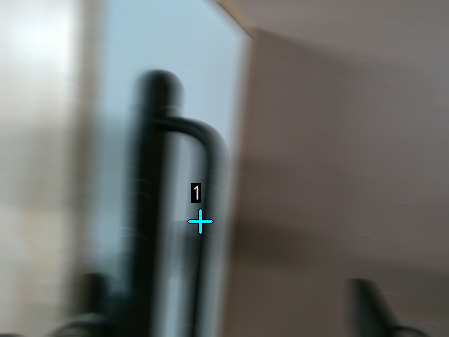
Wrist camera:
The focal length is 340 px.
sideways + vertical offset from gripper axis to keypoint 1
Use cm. 2.4 cm left, 4.0 cm up
